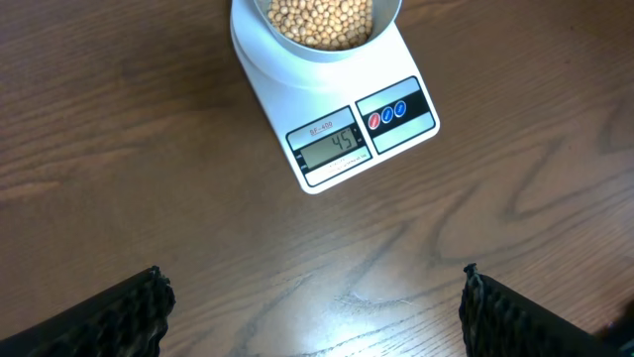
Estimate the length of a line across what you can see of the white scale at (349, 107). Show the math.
True span ≈ 15.0 cm
Edge pixels: (261, 103), (400, 36)
Apparent span = √((400 − 261)² + (103 − 36)²) = 154 px
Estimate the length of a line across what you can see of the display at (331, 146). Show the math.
True span ≈ 5.1 cm
Edge pixels: (305, 159), (353, 136)
Apparent span = √((353 − 305)² + (159 − 136)²) = 53 px
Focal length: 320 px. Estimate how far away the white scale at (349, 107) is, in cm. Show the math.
Depth = focal length × true span ÷ apparent span = 320 × 15.0 ÷ 154 = 31.2 cm
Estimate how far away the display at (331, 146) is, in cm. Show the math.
Depth = focal length × true span ÷ apparent span = 320 × 5.1 ÷ 53 = 30.8 cm
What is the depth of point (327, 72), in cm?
28.3
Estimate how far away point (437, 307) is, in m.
0.32
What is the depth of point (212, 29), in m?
0.32
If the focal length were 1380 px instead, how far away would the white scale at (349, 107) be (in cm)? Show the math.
Depth = focal length × true span ÷ apparent span = 1380 × 15.0 ÷ 154 = 134.4 cm
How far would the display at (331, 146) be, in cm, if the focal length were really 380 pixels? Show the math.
Depth = focal length × true span ÷ apparent span = 380 × 5.1 ÷ 53 = 36.6 cm
